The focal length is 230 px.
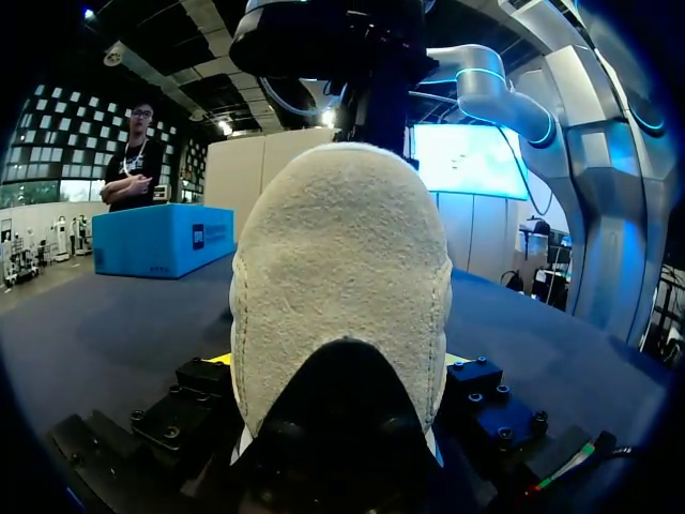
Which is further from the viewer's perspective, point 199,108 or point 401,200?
point 199,108

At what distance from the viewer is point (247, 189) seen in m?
2.305

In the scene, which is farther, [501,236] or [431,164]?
[501,236]

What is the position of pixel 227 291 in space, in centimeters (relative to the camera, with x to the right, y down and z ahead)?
(-17.1, 4.5, 31.1)

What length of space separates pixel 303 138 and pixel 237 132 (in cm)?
436.9

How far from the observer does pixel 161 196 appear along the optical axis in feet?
8.535

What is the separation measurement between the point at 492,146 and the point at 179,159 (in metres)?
6.431

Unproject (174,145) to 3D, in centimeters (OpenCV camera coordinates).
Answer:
(-424.3, -300.1, 405.5)

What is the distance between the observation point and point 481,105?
1.045 feet

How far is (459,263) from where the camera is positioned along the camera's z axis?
2.293 metres

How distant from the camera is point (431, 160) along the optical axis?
1.755m

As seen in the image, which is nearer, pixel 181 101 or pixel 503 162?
pixel 503 162

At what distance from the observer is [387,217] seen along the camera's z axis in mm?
56

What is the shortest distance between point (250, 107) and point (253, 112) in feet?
0.797

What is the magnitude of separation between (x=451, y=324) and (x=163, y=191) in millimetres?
3944

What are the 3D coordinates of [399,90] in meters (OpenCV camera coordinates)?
(0.035, -0.102, 0.102)

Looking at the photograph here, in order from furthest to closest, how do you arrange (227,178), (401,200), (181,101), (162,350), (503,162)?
(181,101), (227,178), (503,162), (162,350), (401,200)

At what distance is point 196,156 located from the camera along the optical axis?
474.1 centimetres

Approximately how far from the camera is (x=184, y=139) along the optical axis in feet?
13.963

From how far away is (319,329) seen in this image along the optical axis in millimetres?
53

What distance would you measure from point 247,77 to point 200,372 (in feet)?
15.602

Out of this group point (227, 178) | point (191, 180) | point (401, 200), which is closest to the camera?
point (401, 200)

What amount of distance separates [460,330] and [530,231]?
2.947m
